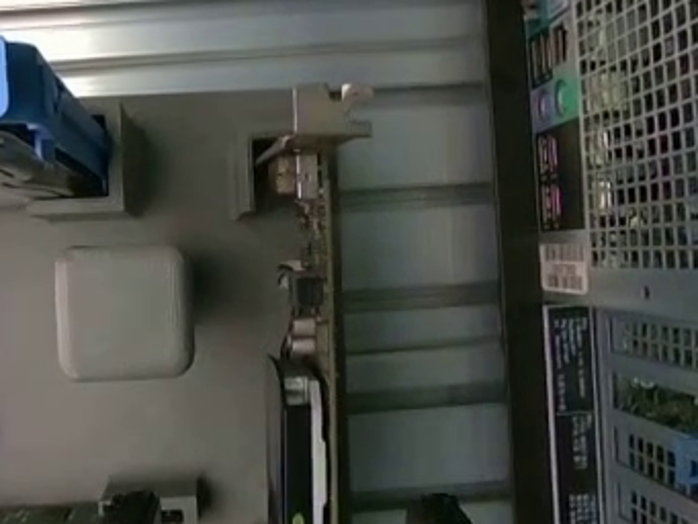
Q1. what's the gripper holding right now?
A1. nothing that i can see

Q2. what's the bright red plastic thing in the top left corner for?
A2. the plastic thing in the top left corner is blue, not red, and it's not clear what it's for.

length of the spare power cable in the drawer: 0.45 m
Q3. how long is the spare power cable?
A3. the spare power cable is 0.45 m long.

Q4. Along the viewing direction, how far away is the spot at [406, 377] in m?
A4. 0.324

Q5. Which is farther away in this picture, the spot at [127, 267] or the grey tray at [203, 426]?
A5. grey tray at [203, 426]

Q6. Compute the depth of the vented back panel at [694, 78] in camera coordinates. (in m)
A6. 0.214

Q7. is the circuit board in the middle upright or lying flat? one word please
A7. upright

